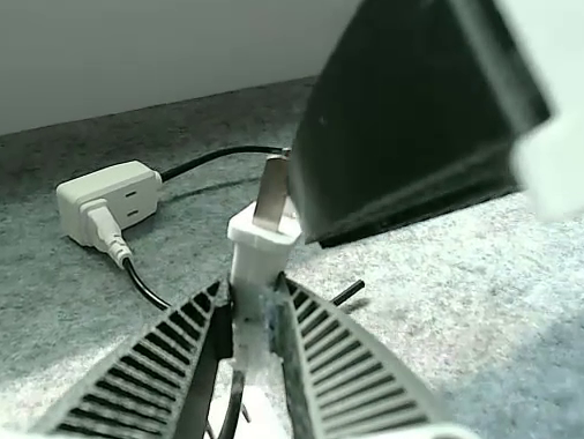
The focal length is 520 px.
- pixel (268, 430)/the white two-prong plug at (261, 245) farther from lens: pixel (268, 430)
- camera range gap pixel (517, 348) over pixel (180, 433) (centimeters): 13.3
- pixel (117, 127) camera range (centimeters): 37.1
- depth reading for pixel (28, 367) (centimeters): 19.5
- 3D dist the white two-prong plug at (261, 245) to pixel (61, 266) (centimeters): 16.6
